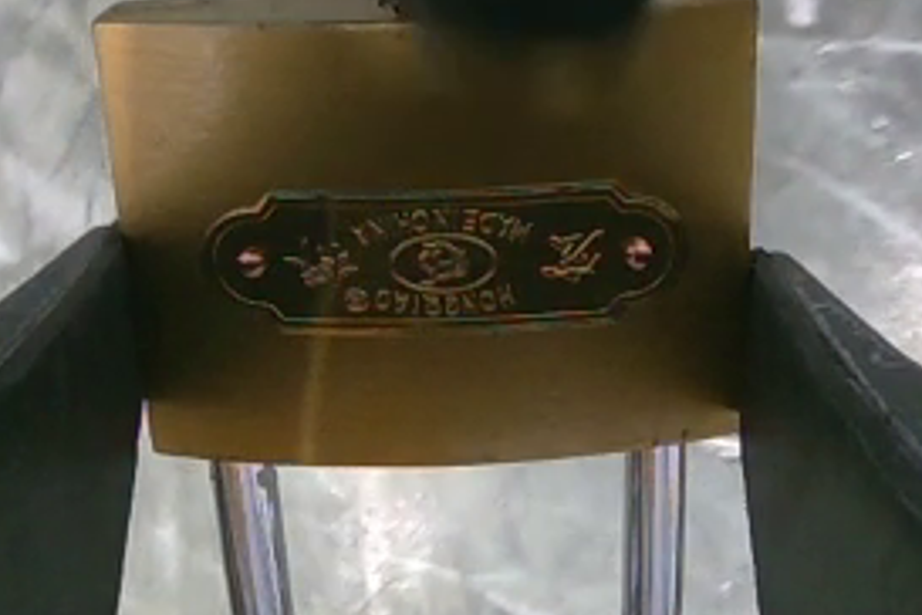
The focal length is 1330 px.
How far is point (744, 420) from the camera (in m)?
0.143
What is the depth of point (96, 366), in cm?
11.8
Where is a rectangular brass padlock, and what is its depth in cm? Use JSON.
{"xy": [420, 251], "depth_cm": 13.4}
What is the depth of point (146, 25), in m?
0.132
